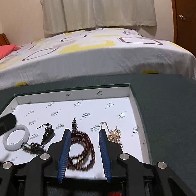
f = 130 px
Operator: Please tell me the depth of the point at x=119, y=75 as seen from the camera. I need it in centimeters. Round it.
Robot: 45 centimeters
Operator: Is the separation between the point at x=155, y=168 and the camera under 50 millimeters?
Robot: No
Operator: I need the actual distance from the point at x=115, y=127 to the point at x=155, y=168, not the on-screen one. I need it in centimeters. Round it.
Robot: 14 centimeters
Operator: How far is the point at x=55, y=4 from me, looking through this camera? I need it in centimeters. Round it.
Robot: 136 centimeters
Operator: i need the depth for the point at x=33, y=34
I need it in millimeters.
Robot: 1661 millimeters
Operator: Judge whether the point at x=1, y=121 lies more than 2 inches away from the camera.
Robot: Yes
